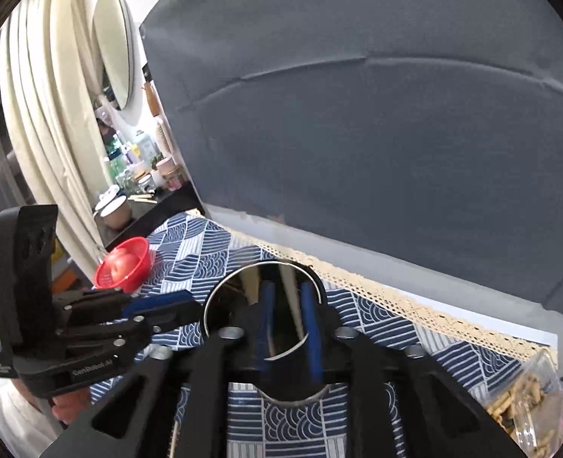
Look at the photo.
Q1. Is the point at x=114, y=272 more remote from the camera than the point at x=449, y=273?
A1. Yep

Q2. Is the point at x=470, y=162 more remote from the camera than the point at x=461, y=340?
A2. Nope

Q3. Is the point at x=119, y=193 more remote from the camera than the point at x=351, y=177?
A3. Yep

